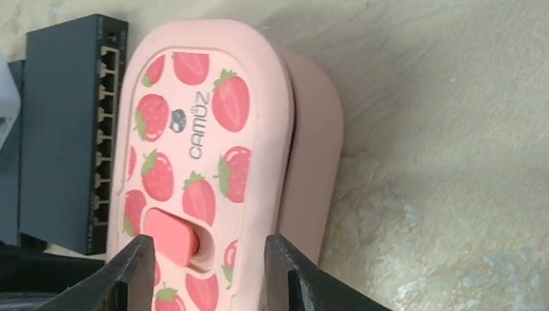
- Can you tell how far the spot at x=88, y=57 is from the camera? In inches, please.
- 11.4 inches.
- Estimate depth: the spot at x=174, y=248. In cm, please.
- 19.6 centimetres.
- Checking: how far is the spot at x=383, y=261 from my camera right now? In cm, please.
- 20.0 centimetres.
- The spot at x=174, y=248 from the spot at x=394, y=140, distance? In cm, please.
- 10.4 centimetres.
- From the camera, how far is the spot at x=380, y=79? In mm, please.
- 204 millimetres.
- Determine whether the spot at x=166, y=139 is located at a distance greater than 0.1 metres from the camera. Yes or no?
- Yes.
